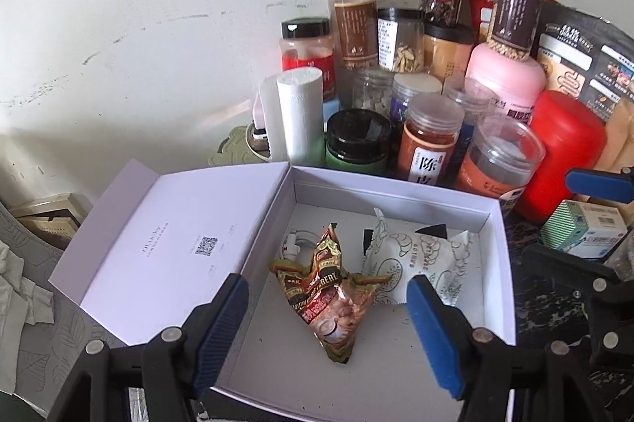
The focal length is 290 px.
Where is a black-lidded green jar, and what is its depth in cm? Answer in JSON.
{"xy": [358, 141], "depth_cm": 33.4}
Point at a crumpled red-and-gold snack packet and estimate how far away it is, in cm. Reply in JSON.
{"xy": [332, 304], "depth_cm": 22.8}
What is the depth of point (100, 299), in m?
0.26
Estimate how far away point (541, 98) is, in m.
0.28
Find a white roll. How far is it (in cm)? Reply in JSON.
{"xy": [297, 113], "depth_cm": 33.1}
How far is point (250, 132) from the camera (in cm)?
47.0
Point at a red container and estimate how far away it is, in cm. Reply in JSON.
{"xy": [565, 145], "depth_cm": 25.7}
